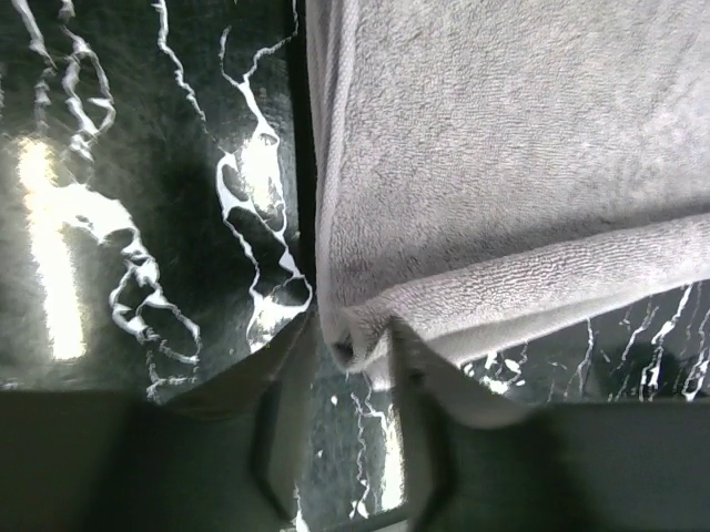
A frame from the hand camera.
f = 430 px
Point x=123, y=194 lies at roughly 0.144 metres from the camera.
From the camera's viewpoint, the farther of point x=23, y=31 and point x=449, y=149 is point x=449, y=149.
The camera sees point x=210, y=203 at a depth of 0.156 metres.
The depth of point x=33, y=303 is 0.143 metres.
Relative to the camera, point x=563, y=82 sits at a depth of 0.195 metres.
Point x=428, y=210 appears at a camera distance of 0.182 metres.
